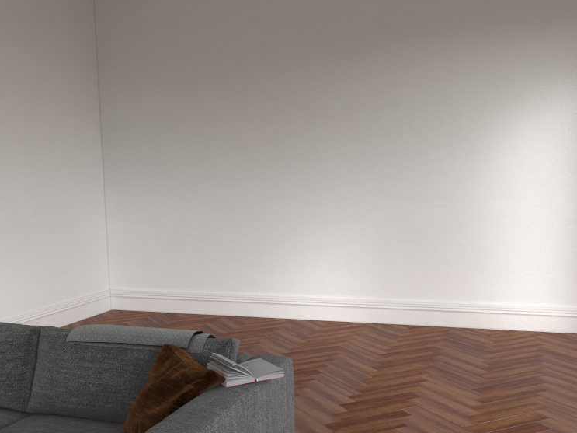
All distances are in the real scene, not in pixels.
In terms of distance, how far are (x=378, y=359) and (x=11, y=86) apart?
13.9ft

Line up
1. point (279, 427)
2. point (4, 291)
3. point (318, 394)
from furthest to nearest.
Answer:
point (4, 291), point (318, 394), point (279, 427)

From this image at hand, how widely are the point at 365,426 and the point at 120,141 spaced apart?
4.91m

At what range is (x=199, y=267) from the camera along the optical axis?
7.64m

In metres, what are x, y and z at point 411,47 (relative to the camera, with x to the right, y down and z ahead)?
(1.18, -1.62, 6.75)

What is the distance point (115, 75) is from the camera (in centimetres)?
783

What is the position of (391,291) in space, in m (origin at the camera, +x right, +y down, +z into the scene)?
(1.04, 0.76, 6.96)

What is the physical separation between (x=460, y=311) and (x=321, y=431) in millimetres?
3059

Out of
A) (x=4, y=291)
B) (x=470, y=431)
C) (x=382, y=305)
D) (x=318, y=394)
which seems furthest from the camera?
(x=382, y=305)

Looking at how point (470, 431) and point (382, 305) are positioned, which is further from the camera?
point (382, 305)

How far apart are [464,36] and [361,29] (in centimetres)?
99

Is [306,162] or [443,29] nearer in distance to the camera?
[443,29]

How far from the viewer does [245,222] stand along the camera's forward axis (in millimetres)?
7426

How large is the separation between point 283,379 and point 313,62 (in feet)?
14.8

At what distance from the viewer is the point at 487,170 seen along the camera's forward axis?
6.59 meters

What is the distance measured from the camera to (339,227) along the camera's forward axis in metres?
7.09

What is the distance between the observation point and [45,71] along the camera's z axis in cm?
703

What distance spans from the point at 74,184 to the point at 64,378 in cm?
442

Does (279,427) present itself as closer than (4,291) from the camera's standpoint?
Yes

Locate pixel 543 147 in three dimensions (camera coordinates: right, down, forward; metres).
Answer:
(2.33, -0.63, 6.42)

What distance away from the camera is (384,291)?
6.98 metres

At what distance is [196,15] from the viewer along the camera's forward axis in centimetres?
746

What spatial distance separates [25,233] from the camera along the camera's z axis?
6.69 meters
